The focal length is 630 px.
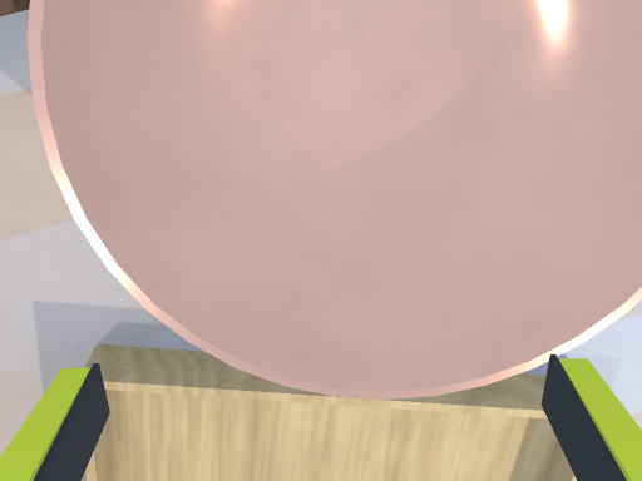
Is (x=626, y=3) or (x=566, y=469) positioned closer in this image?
(x=626, y=3)

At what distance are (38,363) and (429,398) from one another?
0.149 m

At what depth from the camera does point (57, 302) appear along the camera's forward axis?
0.229 m

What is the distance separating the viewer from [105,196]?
0.166 m

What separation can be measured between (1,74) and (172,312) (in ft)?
0.309

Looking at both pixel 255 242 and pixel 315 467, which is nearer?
pixel 255 242

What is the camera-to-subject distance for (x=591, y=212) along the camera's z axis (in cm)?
18.7

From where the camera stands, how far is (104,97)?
6.44 inches

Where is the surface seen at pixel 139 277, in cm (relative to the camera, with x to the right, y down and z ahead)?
(-4.9, 1.0, 16.8)

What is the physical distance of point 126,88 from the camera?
6.65 inches

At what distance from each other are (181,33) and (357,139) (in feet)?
0.205

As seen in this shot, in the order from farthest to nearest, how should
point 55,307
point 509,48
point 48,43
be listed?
point 55,307
point 509,48
point 48,43

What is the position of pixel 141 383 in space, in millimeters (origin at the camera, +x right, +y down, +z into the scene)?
(-63, 50, 220)

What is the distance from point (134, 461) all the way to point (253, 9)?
0.186 meters

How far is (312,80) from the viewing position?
0.192 metres

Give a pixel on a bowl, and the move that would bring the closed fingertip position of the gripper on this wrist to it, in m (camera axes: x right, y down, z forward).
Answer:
[355, 177], offset (0.011, -0.048, 0.087)

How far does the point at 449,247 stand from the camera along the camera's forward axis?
8.11 inches

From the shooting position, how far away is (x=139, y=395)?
9.64 inches
